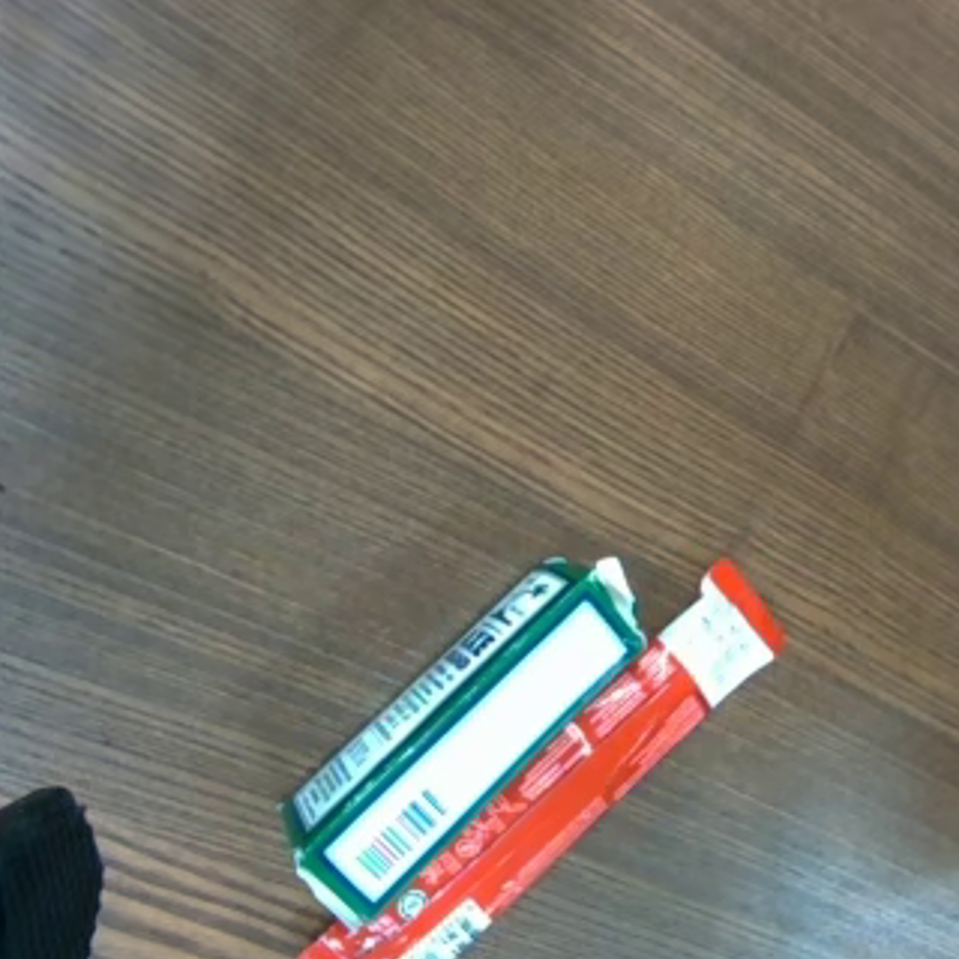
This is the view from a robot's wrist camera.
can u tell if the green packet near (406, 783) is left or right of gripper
left
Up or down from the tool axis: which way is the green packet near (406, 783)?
down
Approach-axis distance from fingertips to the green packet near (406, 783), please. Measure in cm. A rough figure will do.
10 cm
